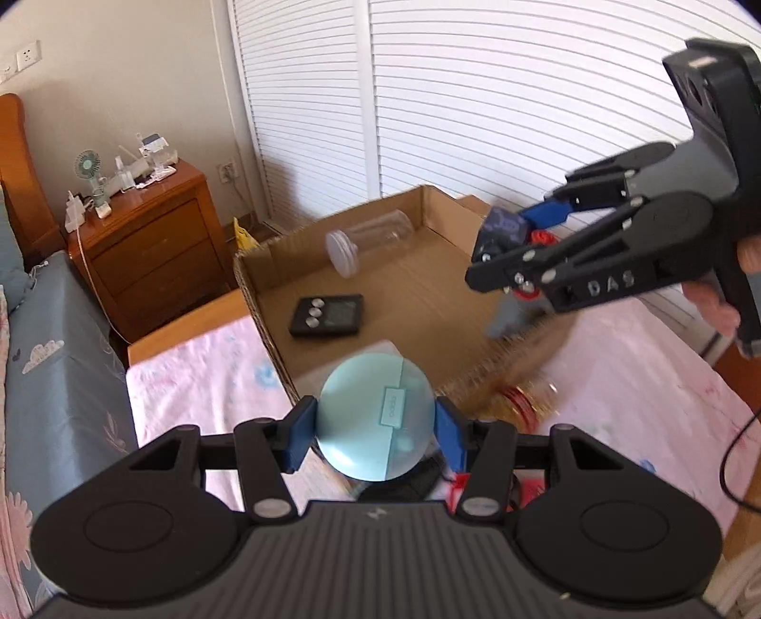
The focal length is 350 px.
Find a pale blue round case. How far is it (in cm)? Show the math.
Position in the image: (375, 419)
Edge pixels: (372, 482), (379, 351)
Span in pixels = √((379 − 372)² + (482 − 351)²) = 131 px
Physical span ≈ 5.5 cm
Depth = focal length × physical span ÷ span in pixels = 350 × 5.5 ÷ 131 = 14.7 cm
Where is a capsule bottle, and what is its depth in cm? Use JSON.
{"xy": [523, 403], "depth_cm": 24.3}
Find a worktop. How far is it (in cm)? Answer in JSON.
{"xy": [200, 366], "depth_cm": 33.8}
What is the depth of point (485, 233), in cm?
19.9
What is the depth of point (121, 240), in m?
0.794
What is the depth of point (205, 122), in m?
1.119
